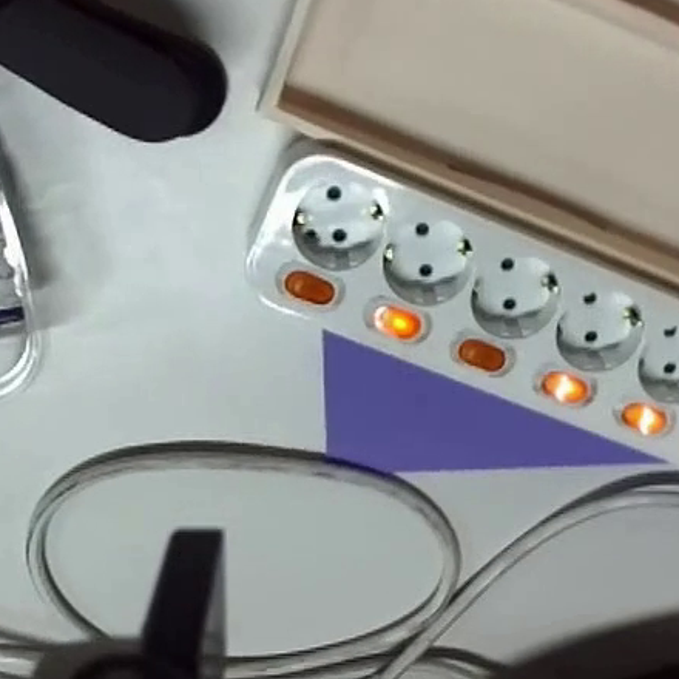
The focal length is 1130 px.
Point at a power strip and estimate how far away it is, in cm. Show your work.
Pixel: (388, 263)
Opposite edges: (548, 415), (607, 269)
Span in the image = √((607 − 548)² + (415 − 269)²) = 157 px
Physical span ≈ 7.2 cm
Distance from the camera = focal length × physical span / span in the image = 1130 × 7.2 / 157 = 51.8 cm
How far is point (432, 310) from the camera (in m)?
0.499
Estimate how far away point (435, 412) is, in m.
0.562
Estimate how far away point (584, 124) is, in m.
0.496
